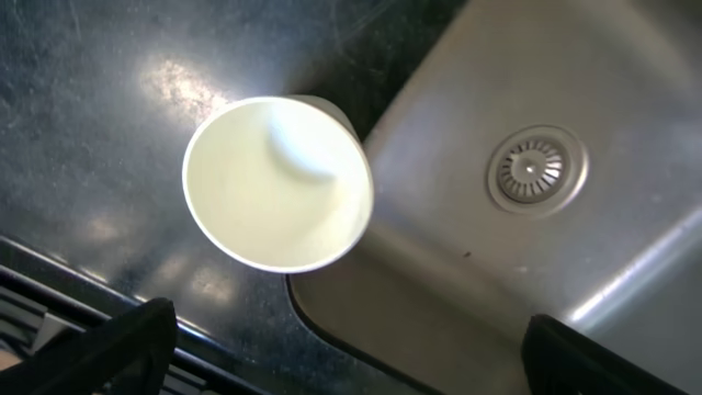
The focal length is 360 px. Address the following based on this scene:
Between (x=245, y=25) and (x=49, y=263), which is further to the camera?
(x=49, y=263)

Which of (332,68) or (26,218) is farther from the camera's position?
(26,218)

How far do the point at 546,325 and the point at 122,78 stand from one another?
247 mm

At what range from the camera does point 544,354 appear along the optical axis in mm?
89

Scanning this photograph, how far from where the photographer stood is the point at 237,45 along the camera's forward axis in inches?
8.08

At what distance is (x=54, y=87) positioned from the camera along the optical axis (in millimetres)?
217

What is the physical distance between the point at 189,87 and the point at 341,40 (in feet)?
0.310

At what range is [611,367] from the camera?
2.75 inches

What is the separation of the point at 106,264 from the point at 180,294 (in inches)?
2.30

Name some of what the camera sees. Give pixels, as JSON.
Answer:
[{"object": "sink", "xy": [461, 99]}, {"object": "white cup", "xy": [278, 180]}]

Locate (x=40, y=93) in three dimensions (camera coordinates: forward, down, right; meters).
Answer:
(0.219, -0.066, -0.190)

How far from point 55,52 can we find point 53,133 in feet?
0.170

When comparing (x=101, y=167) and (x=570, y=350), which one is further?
(x=101, y=167)

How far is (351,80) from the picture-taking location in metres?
0.212

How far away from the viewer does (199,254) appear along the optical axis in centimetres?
26.7

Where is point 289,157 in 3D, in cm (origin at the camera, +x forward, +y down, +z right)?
(21.9, -2.7, -3.7)

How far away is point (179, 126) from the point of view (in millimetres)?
226

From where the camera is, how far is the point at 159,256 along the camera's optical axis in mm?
269
